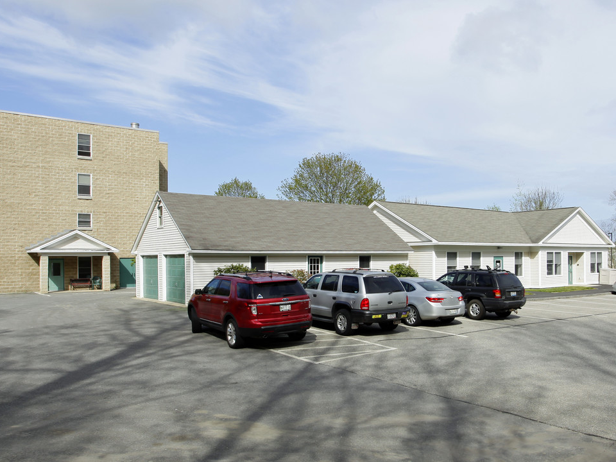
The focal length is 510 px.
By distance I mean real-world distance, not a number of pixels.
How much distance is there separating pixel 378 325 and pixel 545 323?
5938mm

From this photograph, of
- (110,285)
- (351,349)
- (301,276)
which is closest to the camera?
(351,349)

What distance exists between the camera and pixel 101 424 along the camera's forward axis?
22.9 feet

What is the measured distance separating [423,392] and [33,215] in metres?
33.9

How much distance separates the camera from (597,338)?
47.7 feet

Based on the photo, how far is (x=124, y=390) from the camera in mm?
8794

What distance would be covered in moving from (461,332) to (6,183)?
105ft

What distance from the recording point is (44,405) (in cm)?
786

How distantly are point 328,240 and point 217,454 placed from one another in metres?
21.6

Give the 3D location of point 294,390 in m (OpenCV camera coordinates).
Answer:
(-0.24, 2.79, 8.89)

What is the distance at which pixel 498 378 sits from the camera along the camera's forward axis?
9896 millimetres

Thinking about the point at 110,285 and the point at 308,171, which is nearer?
the point at 110,285

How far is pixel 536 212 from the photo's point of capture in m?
40.4

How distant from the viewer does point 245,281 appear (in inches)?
500

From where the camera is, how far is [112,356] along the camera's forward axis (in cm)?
1168

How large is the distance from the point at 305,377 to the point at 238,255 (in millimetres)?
13820

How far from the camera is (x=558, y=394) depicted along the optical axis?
872 cm

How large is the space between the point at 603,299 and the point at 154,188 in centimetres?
3144

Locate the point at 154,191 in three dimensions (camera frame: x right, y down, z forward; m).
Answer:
(-12.23, -3.15, 40.32)

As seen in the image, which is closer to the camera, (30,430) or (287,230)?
(30,430)

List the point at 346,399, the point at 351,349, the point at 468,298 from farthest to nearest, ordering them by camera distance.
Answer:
1. the point at 468,298
2. the point at 351,349
3. the point at 346,399

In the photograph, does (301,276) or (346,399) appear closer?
(346,399)

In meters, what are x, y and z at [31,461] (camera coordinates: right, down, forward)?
(-3.10, 2.58, 5.64)
